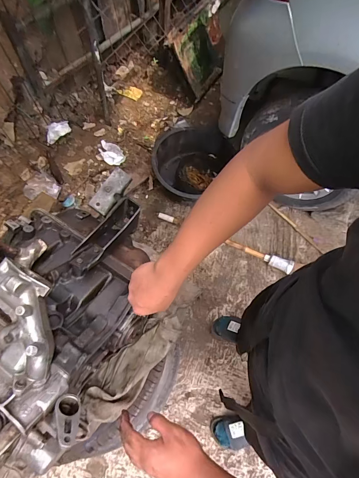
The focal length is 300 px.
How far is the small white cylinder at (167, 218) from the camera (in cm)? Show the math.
Endpoints: (157, 214), (174, 220)
True size ≈ 9.2 cm
Apparent size = √((174 - 157)² + (220 - 214)²) = 18 px
Distance = focal length × true size / apparent size = 300 × 9.2 / 18 = 153.3 cm
